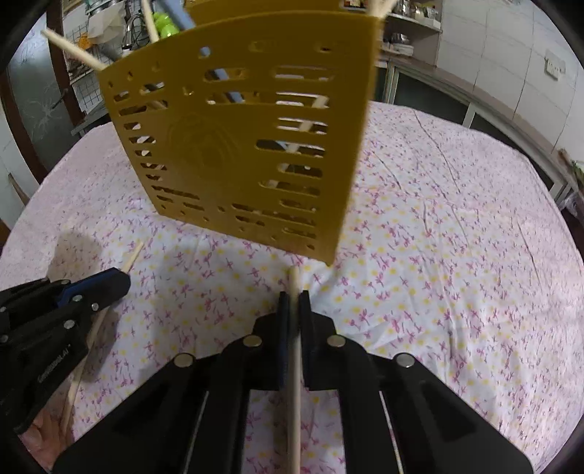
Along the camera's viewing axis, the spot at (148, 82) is 2.9 in out.
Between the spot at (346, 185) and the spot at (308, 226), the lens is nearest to the spot at (346, 185).
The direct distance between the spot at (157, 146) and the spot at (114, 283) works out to 3.7 in.
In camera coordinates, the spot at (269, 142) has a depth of 3.7 in.
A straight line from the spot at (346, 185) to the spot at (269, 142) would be 1.6 in long.
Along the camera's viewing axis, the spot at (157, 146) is 4.2 in out.
